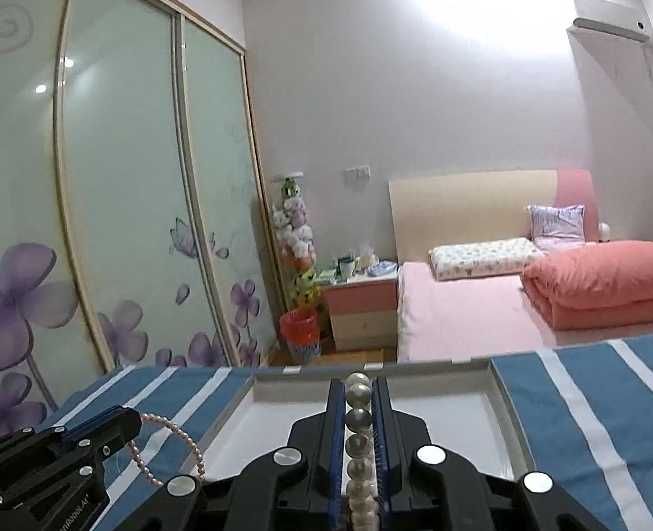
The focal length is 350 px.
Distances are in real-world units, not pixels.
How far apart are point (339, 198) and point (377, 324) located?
906 mm

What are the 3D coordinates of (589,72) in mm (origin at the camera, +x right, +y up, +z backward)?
(1913, 1559, -1748)

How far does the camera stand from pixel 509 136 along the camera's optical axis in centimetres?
203.8

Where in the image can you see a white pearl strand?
(360, 459)

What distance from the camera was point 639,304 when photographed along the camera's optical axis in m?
0.895

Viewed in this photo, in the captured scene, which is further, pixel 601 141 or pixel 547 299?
pixel 601 141

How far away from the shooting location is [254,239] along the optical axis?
2300 mm

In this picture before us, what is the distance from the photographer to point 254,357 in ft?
6.726

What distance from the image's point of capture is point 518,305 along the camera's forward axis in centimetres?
134.6

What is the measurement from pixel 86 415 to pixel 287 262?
6.461ft

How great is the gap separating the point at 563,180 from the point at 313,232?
5.970 feet

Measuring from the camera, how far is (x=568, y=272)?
1.043 meters

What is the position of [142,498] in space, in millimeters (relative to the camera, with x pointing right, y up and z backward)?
(-210, -244, -274)

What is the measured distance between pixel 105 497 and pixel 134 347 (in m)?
1.257

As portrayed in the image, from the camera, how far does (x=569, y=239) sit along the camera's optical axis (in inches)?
72.07

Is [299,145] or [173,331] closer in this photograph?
[173,331]

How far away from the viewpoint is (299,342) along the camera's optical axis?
7.023 ft

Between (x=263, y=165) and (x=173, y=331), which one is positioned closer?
(x=173, y=331)
